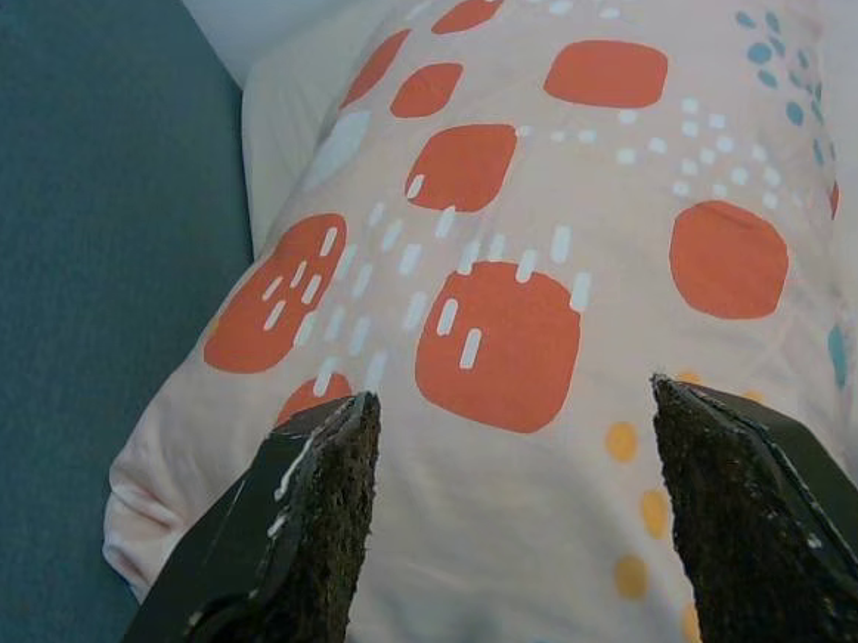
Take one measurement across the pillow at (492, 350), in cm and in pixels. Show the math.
Physical size: about 30.0 cm
Opposite edges: (192, 350), (849, 350)
Size in pixels = 849 - 192 = 657 px
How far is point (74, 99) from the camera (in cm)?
41.3
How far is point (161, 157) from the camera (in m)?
0.504
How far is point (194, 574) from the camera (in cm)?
6.4
